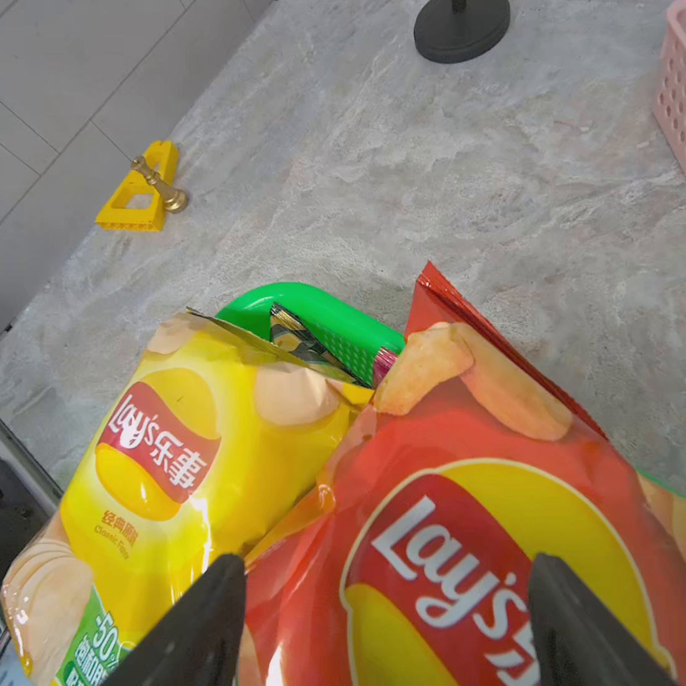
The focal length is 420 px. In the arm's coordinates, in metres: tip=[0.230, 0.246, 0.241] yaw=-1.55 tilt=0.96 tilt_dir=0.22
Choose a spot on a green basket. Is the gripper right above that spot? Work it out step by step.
Green basket: pixel (343, 327)
Where the gripper would land: (428, 570)
Offset right in the image ≈ -0.069 m
Offset up in the image ≈ 0.133 m
Image right, in the arm's axes = (cos(yaw), sin(yaw)) = (cos(-1.55), sin(-1.55)) = (0.021, -1.000)
Image up, in the arm's axes = (-sin(yaw), cos(yaw)) = (1.000, 0.021)
Move = offset right × image right + offset up × image up = -0.069 × (0.021, -1.000) + 0.133 × (1.000, 0.021) = (0.132, 0.072) m
Target = tip + move = (0.230, 0.246) + (0.132, 0.072) = (0.362, 0.318) m
Length of the move = √(0.132² + 0.072²) = 0.150 m
Lined up (within 0.02 m)? 0.150 ≥ 0.02, so no
